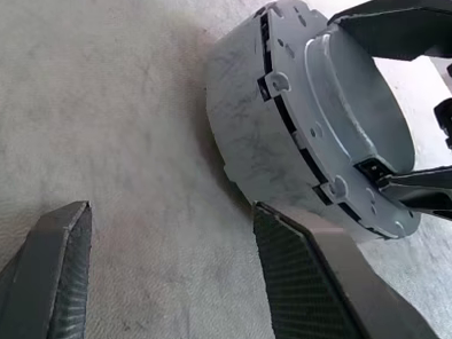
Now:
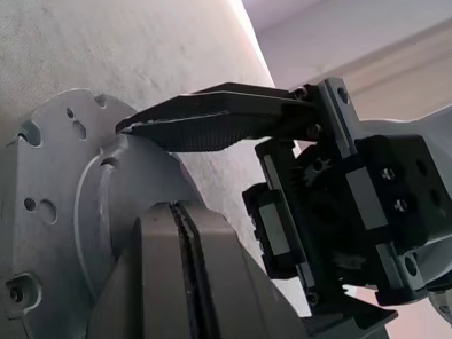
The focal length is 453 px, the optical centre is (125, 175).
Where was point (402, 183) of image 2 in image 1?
out of view
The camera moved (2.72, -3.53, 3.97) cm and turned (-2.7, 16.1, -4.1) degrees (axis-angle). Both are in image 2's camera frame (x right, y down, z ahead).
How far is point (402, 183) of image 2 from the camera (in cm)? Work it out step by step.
Same point in image 1: out of view, so can't triangulate
Estimated depth ≈ 13.5 cm
